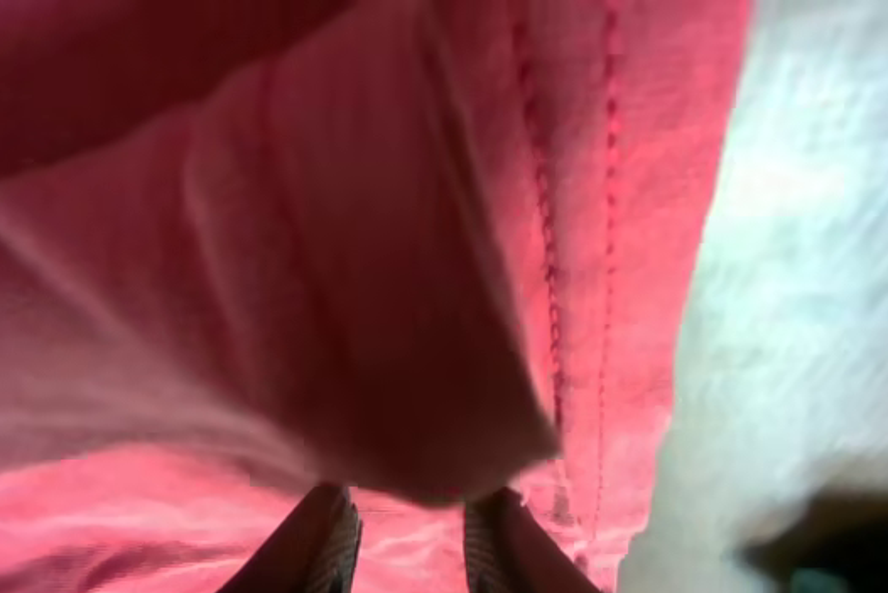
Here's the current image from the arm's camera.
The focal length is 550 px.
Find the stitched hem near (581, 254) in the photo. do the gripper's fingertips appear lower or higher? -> lower
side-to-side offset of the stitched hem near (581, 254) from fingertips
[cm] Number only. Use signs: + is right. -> 1.9
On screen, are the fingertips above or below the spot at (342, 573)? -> above
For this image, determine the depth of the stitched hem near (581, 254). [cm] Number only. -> 6.0
